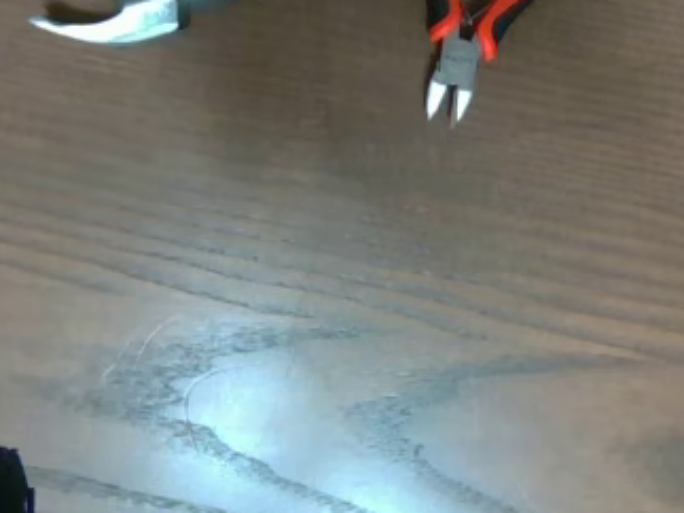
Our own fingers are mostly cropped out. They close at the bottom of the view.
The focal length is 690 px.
Q1. What direction, left or right, puts the gripper in line with the pliers at (469,32)?
A1. right

Q2. how far in front of the tool tip is the pliers at (469,32), along the approach
In centimetres, please. Leave out the unit.
A2. 17.3

Q3. To center the gripper's aim on the pliers at (469,32), which vertical direction in the camera picture?
A3. up

